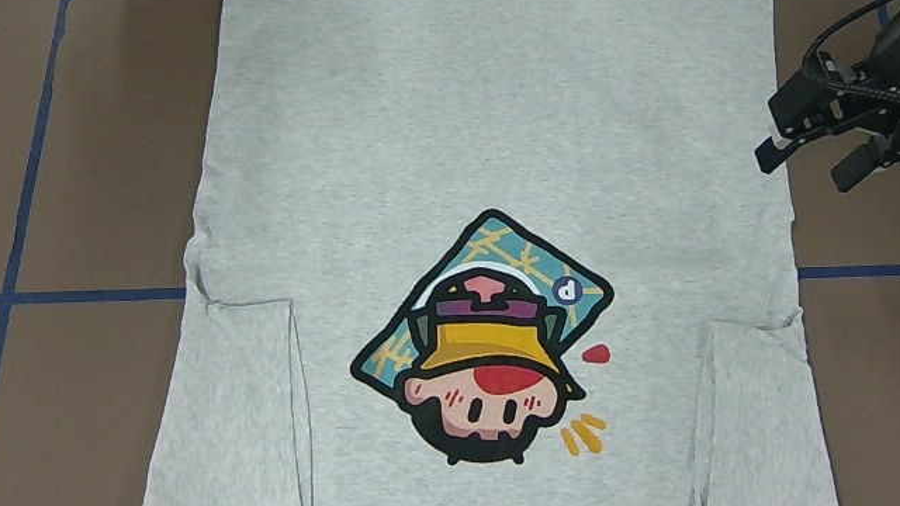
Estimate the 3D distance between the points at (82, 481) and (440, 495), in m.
0.278
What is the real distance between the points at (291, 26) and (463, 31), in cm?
16.3
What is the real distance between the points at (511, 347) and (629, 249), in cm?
13.4
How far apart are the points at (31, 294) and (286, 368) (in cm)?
22.9
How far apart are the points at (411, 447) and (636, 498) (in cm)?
18.2
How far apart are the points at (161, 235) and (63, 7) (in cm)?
26.0
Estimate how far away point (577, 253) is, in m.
0.843
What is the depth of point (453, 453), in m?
0.775
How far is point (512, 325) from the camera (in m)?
0.816
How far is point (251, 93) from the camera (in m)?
0.894
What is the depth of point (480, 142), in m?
0.884
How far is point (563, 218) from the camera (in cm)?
85.3
